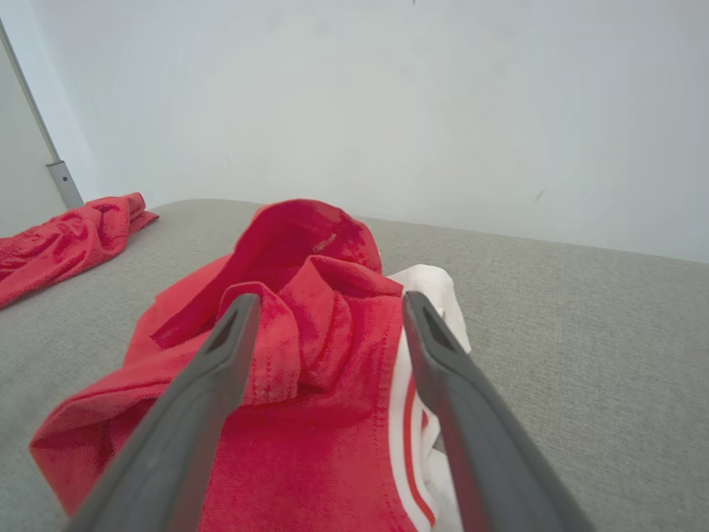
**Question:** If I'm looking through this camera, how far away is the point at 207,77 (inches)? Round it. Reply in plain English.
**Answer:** The z-distance from the camera to the point at 207,77 is 28 inches.

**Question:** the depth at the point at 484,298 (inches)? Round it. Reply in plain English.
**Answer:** The range from the camera to the point at 484,298 is 11 inches.

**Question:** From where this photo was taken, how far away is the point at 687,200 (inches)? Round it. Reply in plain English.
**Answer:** The camera is separated from the point at 687,200 by 17 inches.

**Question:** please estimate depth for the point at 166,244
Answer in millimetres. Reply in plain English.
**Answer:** Relative to the camera, the point at 166,244 sits at a depth of 422 millimetres.

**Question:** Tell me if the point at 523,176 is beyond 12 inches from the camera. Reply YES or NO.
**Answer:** YES

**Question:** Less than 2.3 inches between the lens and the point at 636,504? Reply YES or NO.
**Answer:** NO

